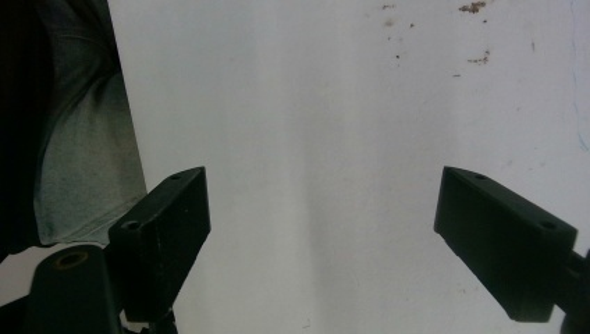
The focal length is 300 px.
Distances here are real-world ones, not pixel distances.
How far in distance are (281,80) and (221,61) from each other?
42 mm

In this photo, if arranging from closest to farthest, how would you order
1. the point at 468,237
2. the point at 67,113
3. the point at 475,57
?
the point at 468,237 < the point at 475,57 < the point at 67,113

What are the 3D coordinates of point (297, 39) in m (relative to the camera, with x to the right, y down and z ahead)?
(0.002, -0.084, 0.200)

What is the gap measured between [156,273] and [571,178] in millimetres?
260

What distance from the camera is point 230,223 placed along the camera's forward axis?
217 mm

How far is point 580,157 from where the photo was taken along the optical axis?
20.3 cm

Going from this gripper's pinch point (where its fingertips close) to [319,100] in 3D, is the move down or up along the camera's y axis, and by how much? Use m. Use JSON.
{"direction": "up", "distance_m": 0.051}

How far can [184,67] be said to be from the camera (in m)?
0.205

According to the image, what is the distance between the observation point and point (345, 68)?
201 millimetres

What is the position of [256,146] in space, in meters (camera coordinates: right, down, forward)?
(-0.026, -0.014, 0.210)

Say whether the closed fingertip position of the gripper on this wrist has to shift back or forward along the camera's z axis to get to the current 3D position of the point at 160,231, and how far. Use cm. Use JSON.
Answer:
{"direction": "back", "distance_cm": 4.2}

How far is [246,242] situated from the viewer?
0.219 meters

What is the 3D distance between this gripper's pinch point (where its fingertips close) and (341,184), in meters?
0.102

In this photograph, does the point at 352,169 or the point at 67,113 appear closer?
the point at 352,169

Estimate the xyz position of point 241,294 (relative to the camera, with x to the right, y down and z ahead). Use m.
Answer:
(-0.039, 0.095, 0.224)

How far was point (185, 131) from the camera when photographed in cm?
21.0

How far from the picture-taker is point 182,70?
205 millimetres

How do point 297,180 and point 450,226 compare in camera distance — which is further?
point 297,180

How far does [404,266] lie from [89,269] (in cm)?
20.5

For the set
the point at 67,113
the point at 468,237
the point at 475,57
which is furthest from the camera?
the point at 67,113

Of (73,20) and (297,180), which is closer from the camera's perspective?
(297,180)

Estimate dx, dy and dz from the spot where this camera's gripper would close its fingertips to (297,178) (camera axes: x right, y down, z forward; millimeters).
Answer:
(-7, 2, 99)

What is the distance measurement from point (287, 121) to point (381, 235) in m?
0.105

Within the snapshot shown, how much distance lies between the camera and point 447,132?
204mm

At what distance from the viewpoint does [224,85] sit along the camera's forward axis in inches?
8.08

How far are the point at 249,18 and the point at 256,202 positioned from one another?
124mm
